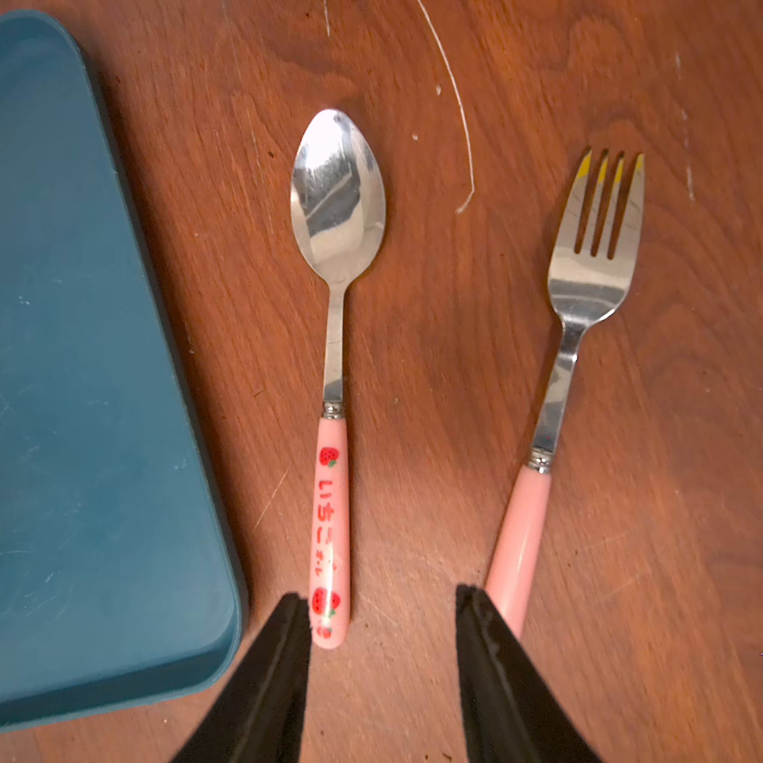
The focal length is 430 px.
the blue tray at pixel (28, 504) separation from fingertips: 18.6 cm.
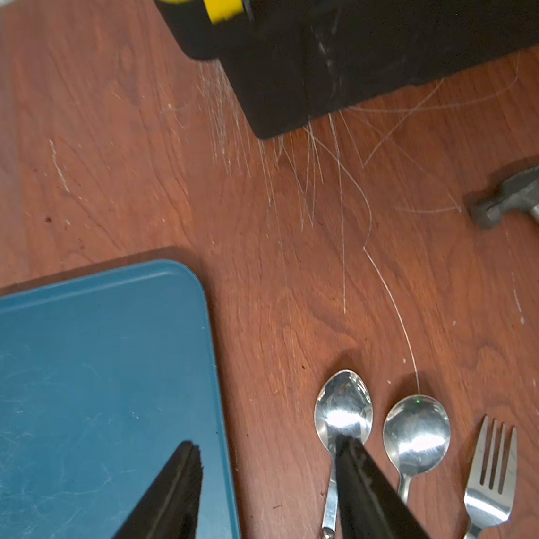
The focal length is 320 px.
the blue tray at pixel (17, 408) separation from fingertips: 25.7 cm.
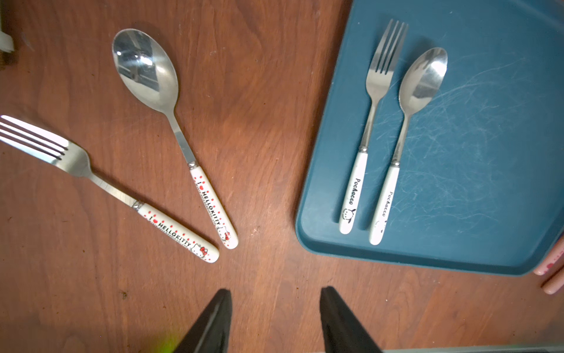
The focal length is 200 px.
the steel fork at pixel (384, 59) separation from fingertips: 18.9 cm.
